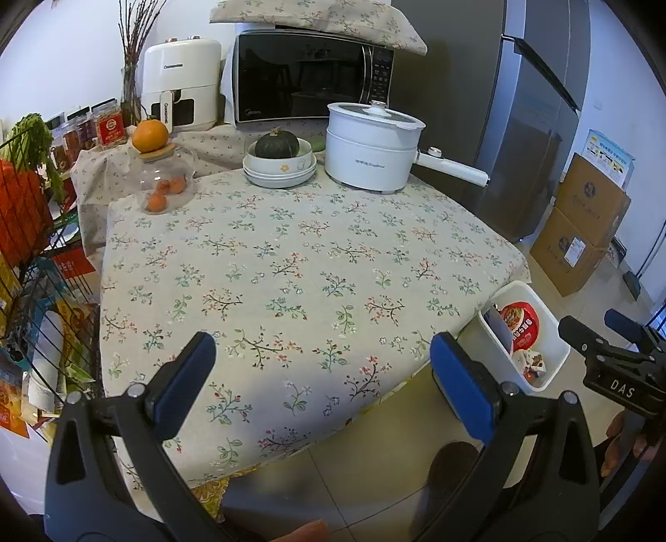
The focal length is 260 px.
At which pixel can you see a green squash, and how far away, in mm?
[277, 146], 496 mm

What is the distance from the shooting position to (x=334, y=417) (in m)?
0.225

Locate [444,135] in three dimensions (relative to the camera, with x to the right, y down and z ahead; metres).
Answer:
(0.395, -0.411, 0.687)

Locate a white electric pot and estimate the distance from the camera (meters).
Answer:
(371, 150), 0.489 meters

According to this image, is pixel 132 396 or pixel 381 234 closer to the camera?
pixel 132 396

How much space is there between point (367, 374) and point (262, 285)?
7.03 inches

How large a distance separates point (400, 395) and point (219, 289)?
47.2 cm

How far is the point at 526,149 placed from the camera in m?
0.566

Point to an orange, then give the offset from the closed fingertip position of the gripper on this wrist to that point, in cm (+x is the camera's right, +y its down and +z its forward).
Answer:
[150, 136], offset (-32.9, -27.7, 23.4)

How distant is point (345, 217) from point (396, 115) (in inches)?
12.25

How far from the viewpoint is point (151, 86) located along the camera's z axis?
1.449 ft

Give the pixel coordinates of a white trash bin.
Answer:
[558, 340]

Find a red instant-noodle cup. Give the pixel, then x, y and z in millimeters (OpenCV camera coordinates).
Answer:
[519, 325], at (404, 129, 397)

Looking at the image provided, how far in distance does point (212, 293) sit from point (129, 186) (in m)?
0.505

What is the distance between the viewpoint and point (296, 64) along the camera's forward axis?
1.631ft

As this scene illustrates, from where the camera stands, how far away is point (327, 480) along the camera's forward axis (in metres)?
0.375

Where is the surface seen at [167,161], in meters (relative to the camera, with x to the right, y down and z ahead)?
(-0.308, -0.203, 0.413)

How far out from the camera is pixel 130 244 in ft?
1.205

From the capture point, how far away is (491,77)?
44.1cm

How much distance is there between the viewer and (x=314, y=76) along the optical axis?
53.7 cm

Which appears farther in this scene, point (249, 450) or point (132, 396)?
point (249, 450)

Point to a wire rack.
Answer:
[29,271]

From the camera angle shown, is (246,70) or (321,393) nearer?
(321,393)
